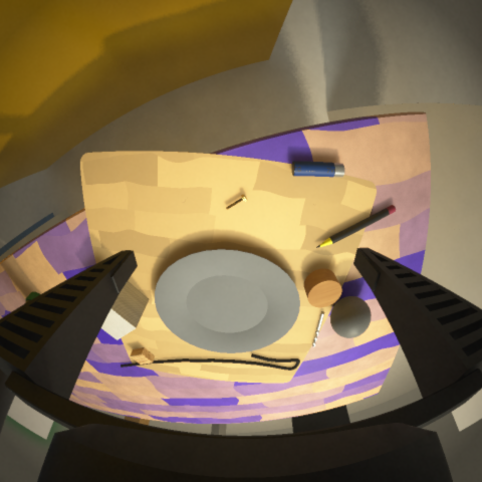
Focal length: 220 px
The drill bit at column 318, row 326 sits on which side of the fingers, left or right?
My answer: right.
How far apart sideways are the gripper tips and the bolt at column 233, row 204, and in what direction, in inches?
It's 0.4 in left.
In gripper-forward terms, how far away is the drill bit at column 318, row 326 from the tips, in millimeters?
Something like 132 mm.
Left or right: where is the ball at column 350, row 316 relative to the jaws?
I'm going with right.
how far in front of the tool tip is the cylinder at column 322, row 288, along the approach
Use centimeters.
11.1 cm along the approach axis.
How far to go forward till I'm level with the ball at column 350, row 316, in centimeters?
9.1 cm along the approach axis.
